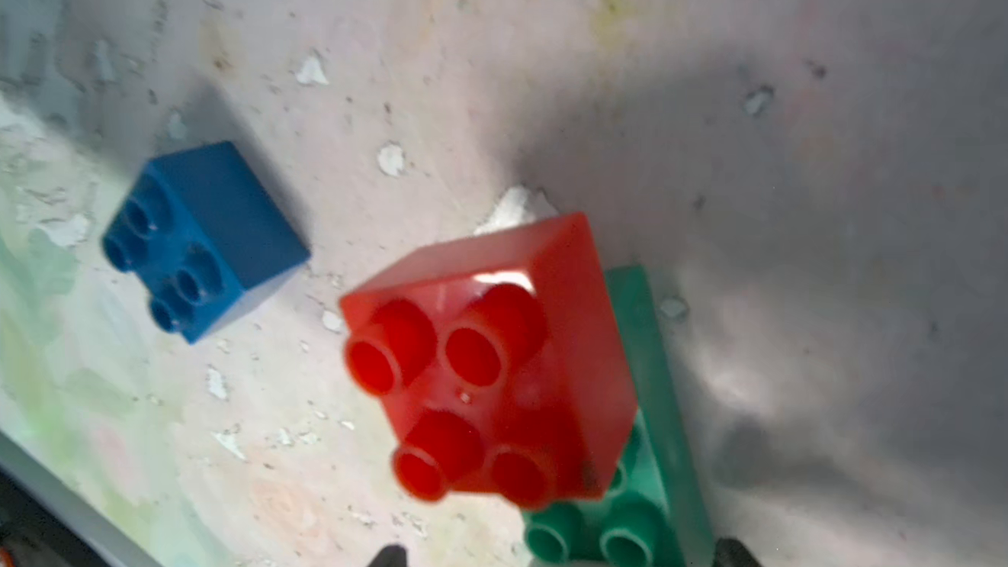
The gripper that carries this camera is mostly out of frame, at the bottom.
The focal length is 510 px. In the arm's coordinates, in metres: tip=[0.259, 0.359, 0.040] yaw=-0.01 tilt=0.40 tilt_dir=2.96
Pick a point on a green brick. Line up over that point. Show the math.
Green brick: at (648, 351)
Spot straight below the gripper: (548, 552)
Error right in the picture: about 0.013 m
Error up in the picture: about 0.033 m
Picture right, in the arm's axes = (cos(yaw), sin(yaw)) = (cos(-0.01), sin(-0.01)) = (1.000, -0.010)
Picture up, in the arm's axes = (-sin(yaw), cos(yaw)) = (0.010, 1.000)
Move = error right * picture right + error up * picture up = 0.013 * (1.000, -0.010) + 0.033 * (0.010, 1.000) = (0.013, 0.033) m
Target = tip + move = (0.259, 0.359) + (0.013, 0.033) = (0.272, 0.392) m
Length of the move = sqrt(0.013^2 + 0.033^2) = 0.035 m
Lined up before moving (within 0.02 m)? 0.035 >= 0.02, so no
